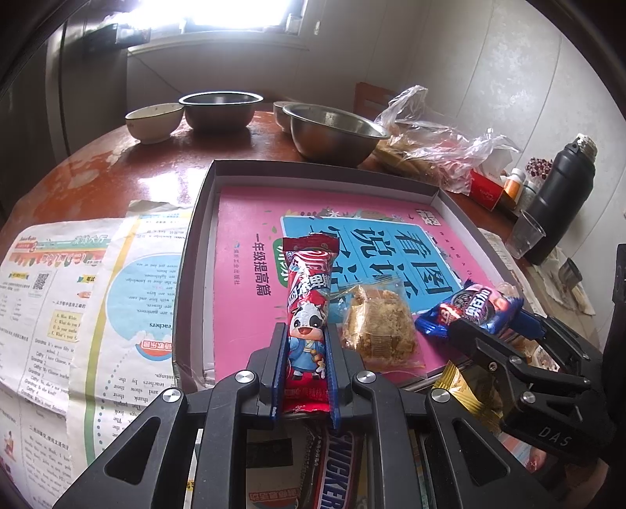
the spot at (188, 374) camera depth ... 97 millimeters
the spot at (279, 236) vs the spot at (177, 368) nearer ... the spot at (177, 368)
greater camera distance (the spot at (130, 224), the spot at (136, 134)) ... the spot at (136, 134)
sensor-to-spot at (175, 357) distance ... 89 millimeters
